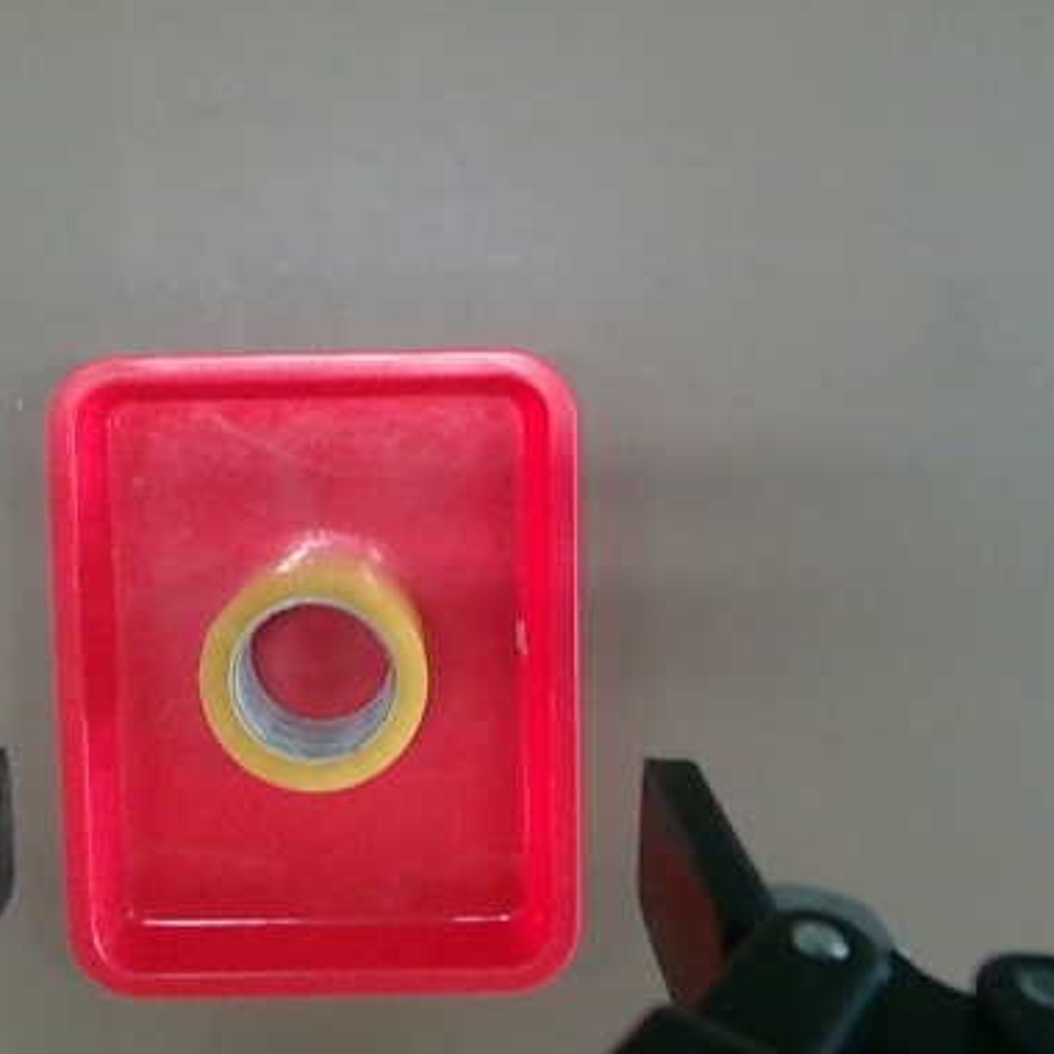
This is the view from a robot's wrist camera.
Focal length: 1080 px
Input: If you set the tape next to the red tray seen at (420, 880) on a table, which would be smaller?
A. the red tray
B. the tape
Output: B
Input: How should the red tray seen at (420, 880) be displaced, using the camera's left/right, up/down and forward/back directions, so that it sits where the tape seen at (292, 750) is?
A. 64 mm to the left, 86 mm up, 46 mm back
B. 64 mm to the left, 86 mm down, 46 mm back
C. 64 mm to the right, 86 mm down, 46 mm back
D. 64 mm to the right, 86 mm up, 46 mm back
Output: A
